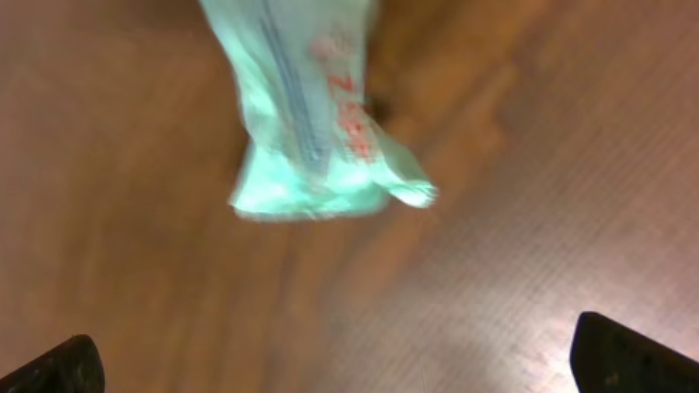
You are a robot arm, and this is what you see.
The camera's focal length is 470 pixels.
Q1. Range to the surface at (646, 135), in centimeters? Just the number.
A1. 17.3

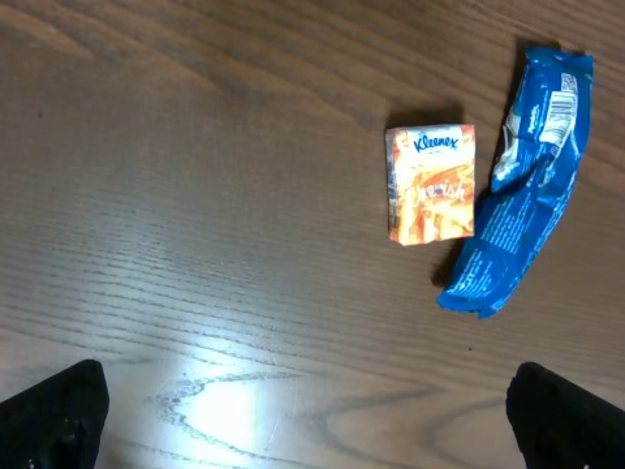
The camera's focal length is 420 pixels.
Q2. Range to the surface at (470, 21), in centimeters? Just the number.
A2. 28.1

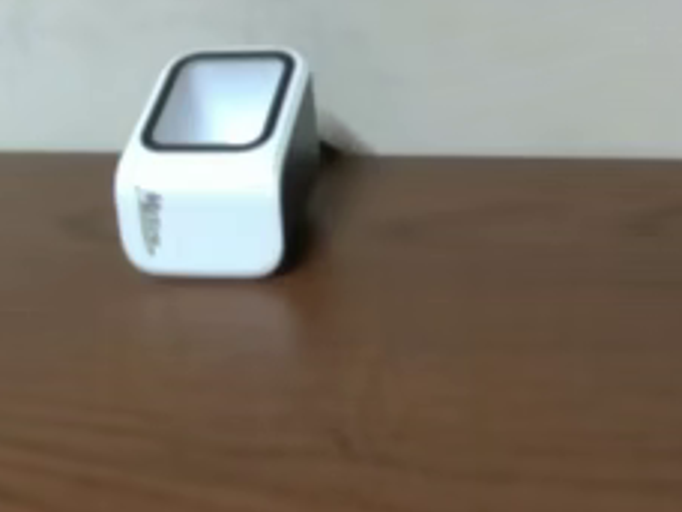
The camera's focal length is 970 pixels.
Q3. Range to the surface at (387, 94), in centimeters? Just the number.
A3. 60.9

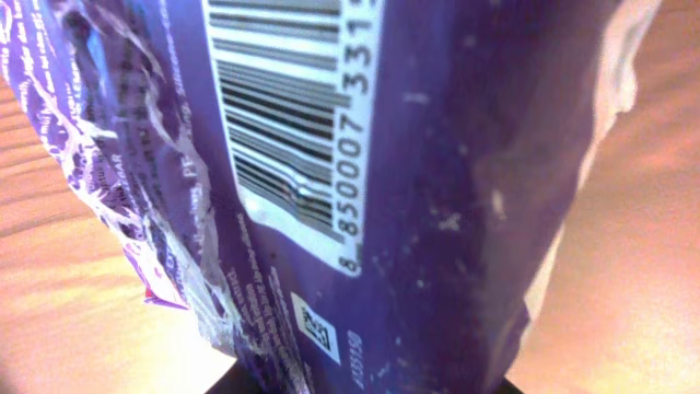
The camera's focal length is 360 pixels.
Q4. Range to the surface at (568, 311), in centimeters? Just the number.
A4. 23.6

